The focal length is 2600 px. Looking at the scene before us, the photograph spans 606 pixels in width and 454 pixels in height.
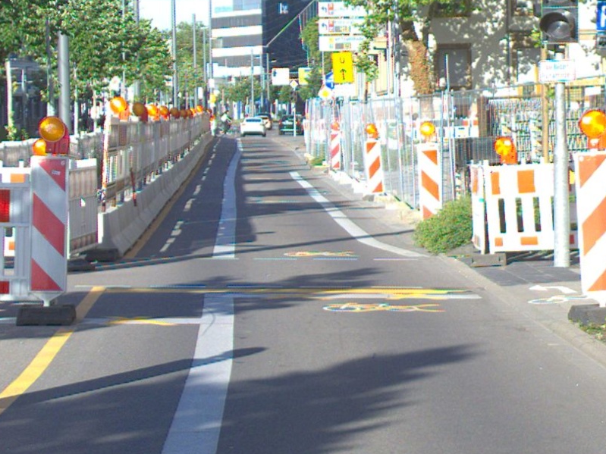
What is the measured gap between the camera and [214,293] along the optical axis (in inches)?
906

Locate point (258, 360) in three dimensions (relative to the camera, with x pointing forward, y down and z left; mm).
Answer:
(16751, 851, 288)

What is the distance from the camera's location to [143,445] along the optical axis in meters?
12.3

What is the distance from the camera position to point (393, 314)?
20576 mm

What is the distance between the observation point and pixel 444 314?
20.6 metres

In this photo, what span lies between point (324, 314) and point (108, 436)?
8.01 m

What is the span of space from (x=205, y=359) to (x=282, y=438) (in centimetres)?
427

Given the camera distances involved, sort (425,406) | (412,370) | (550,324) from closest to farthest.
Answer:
(425,406), (412,370), (550,324)

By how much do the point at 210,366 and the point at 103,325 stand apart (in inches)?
130

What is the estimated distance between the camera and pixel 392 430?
1296cm

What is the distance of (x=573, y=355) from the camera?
17276 mm

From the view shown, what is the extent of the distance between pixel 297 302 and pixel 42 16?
106 ft

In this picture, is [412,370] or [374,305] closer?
[412,370]

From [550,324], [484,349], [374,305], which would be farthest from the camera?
[374,305]

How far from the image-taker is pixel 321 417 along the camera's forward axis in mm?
13504

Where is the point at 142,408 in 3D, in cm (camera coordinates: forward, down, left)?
(1377, 95, 85)

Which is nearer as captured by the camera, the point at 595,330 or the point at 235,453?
the point at 235,453

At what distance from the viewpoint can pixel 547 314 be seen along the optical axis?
20.6 metres

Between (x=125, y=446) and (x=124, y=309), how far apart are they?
879 cm

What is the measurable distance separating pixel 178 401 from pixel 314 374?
177 centimetres

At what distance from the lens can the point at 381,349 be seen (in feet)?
57.8

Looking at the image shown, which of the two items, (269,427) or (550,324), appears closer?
(269,427)

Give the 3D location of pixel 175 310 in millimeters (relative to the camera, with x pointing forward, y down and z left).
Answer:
(21029, 665, 1025)
